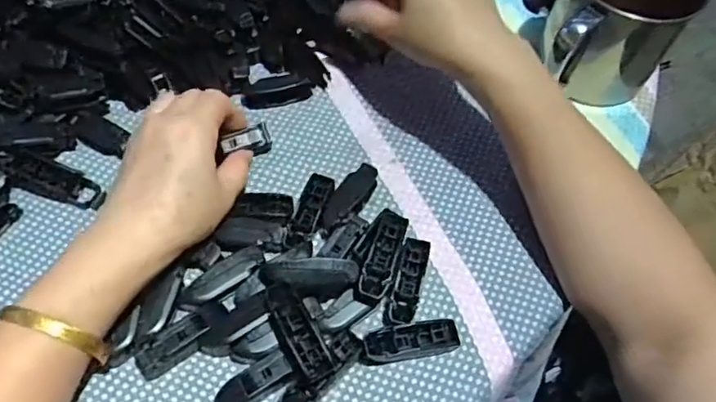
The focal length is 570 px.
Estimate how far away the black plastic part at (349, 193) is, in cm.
37.8
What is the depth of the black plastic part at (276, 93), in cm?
42.5
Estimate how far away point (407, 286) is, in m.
0.342
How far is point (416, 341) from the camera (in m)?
0.322
